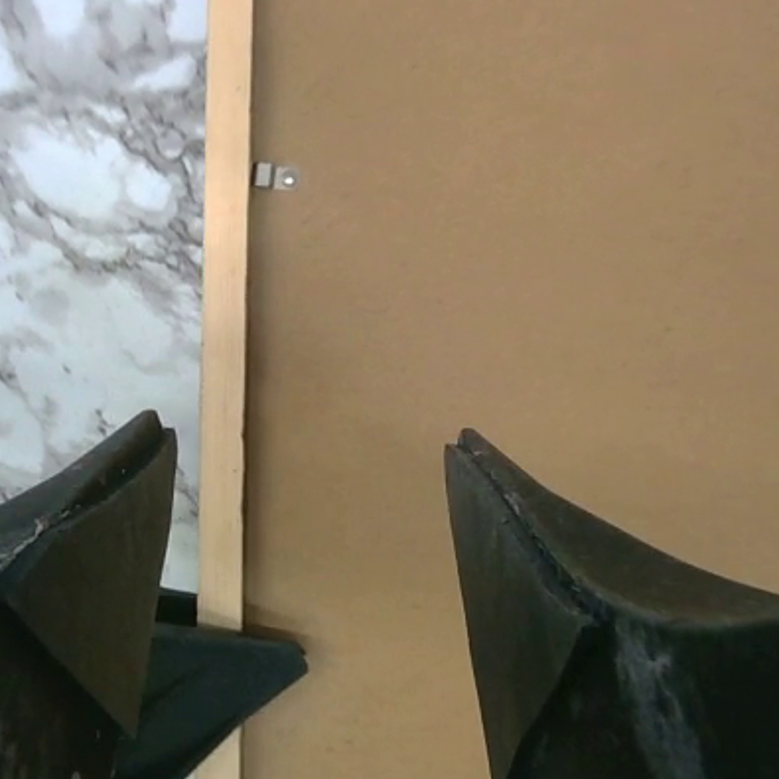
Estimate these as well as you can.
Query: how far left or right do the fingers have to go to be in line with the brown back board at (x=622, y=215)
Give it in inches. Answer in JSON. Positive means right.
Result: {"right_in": 4.4}
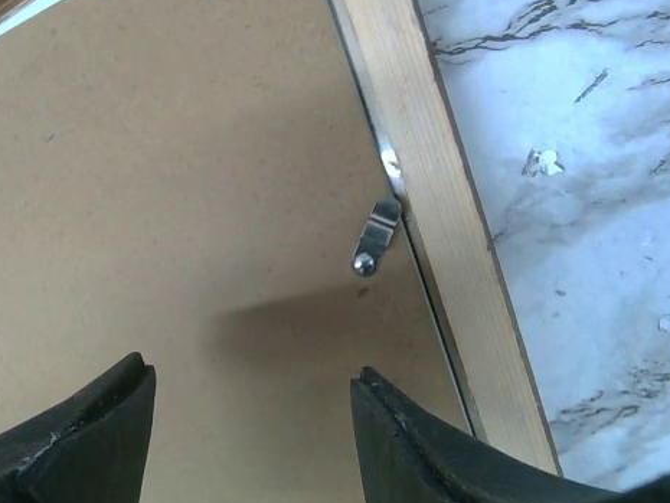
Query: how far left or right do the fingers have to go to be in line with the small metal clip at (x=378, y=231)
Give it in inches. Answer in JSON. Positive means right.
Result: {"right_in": 1.3}
